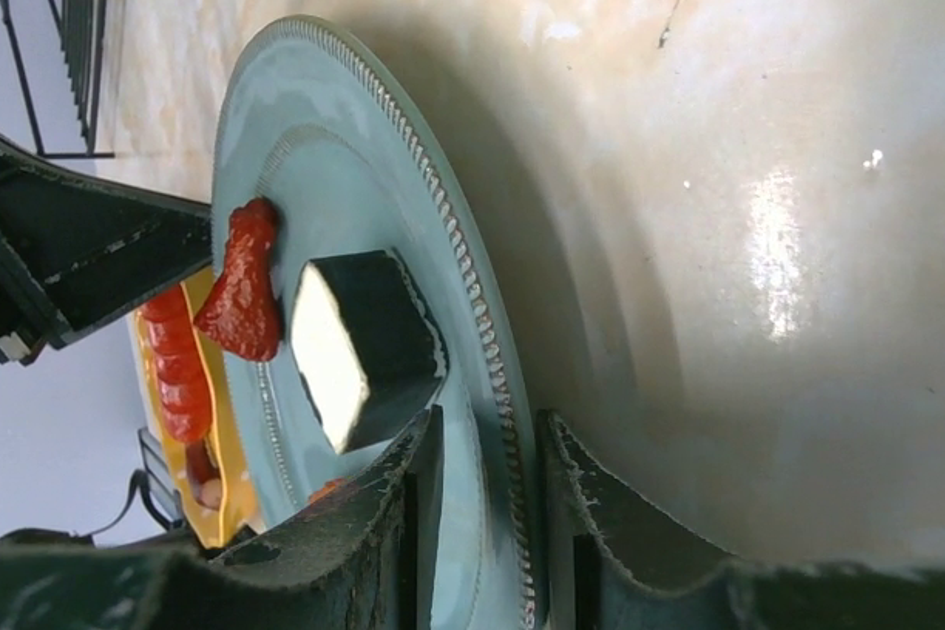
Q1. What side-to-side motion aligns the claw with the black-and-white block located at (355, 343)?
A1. It's 3.2 centimetres left.

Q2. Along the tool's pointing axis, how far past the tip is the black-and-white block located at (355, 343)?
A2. Close to 1.9 centimetres.

